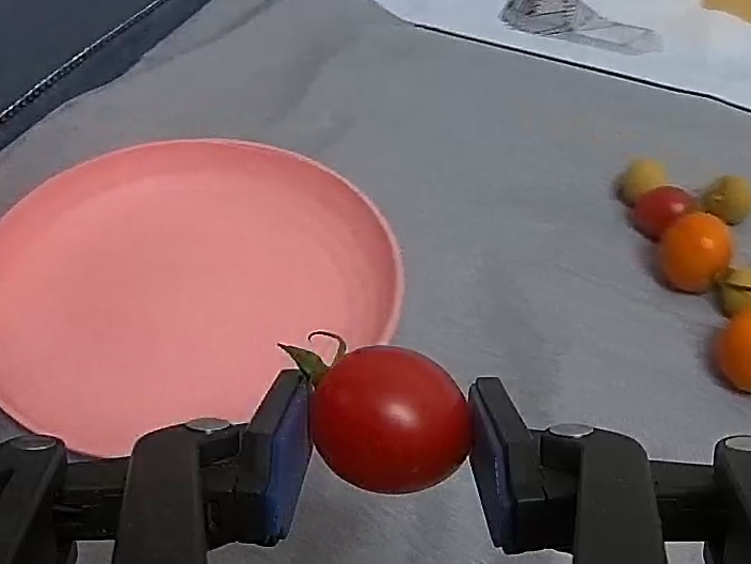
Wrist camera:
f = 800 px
<question>In photo terms, if a rope tied to the pink plate @ (x=136, y=298) is pulled rightwards, does the pink plate @ (x=136, y=298) move toward the centre or away from the centre? Return JSON.</question>
<answer>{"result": "toward the centre"}</answer>
<question>Which direction, right or left, would a camera pan that heads toward the pink plate @ (x=136, y=298)? Return JSON.</question>
<answer>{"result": "left"}</answer>
